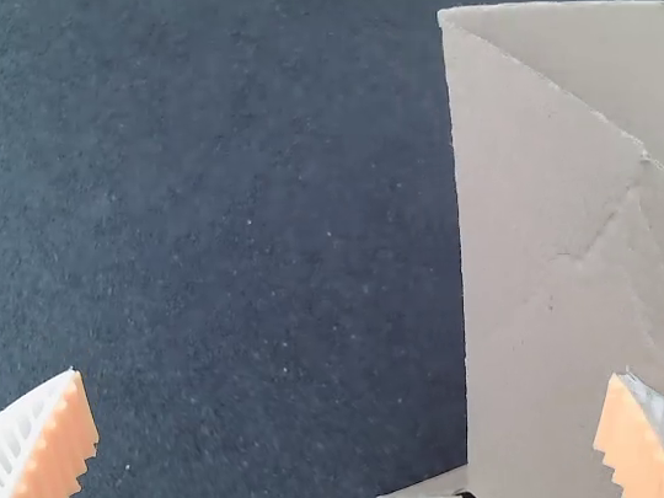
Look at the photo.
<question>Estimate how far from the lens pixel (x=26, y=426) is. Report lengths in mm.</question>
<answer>The camera is 106 mm from pixel (x=26, y=426).</answer>
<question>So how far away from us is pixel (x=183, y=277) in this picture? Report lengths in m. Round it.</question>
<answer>The depth is 0.28 m.</answer>
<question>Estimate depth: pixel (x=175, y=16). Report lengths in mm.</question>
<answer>Roughly 328 mm from the viewpoint.</answer>
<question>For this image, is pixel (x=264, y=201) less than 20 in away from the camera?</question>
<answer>yep</answer>
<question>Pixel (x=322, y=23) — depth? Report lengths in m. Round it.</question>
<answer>Its depth is about 0.34 m.</answer>
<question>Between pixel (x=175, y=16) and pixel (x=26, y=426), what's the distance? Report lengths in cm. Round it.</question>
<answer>I get 27 cm.</answer>
